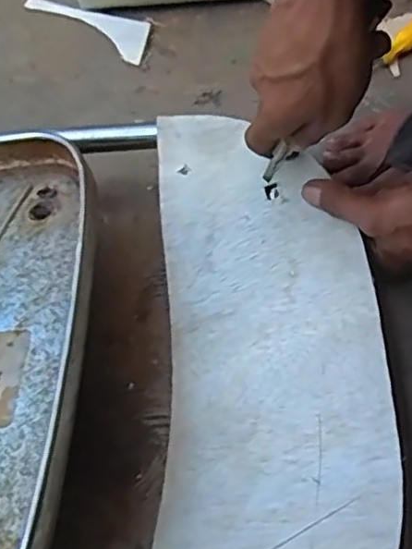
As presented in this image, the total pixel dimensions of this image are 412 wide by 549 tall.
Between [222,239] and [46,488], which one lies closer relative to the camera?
[46,488]

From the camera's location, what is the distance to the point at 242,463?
0.407m

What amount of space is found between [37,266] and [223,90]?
0.301 m

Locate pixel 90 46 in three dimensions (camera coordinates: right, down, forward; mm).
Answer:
(-121, -248, 709)

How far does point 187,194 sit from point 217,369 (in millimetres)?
142

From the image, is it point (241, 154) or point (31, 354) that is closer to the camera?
point (31, 354)

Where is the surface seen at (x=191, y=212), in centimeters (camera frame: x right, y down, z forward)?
(-0.9, -4.9, 49.7)

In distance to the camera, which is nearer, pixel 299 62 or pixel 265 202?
pixel 299 62

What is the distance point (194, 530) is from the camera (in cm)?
38.4

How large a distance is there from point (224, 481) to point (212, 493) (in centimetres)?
1.1

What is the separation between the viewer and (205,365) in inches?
18.15

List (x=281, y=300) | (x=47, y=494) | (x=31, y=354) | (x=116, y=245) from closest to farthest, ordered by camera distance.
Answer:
(x=47, y=494) → (x=31, y=354) → (x=281, y=300) → (x=116, y=245)

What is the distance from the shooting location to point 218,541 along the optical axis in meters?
0.374

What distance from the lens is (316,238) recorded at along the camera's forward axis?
1.529ft

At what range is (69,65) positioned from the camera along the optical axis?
2.284 feet

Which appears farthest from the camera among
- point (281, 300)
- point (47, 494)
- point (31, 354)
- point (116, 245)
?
point (116, 245)

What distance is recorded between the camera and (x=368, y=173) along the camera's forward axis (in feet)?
1.727

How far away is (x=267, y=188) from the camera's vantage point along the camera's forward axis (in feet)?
1.590

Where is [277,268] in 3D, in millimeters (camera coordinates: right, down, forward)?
(56, -5, 469)

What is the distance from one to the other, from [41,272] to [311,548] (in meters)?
0.258

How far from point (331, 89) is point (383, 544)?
0.269 metres

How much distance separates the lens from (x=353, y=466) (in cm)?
37.5

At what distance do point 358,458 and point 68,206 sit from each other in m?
0.278
